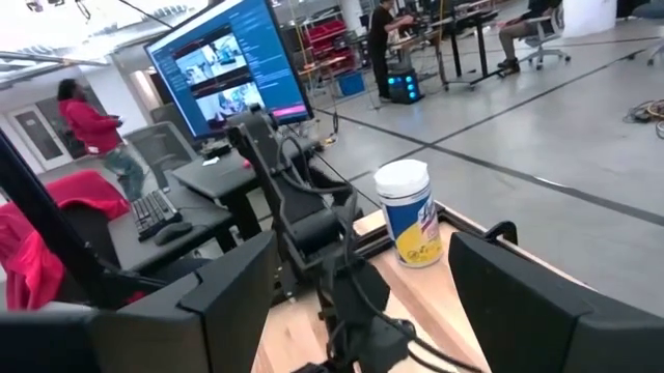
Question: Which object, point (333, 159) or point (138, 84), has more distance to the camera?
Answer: Point (138, 84) lies farther out.

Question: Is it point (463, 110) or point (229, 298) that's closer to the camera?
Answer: Point (229, 298) is in front.

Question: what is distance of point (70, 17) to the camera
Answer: It's roughly 447 centimetres from the lens.

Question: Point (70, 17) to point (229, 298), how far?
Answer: Just about 608 centimetres.

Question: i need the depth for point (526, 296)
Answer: Estimated at 7 centimetres.

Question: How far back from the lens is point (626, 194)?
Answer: The camera is 205 centimetres from point (626, 194).

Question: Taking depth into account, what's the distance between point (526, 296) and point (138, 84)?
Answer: ~583 centimetres

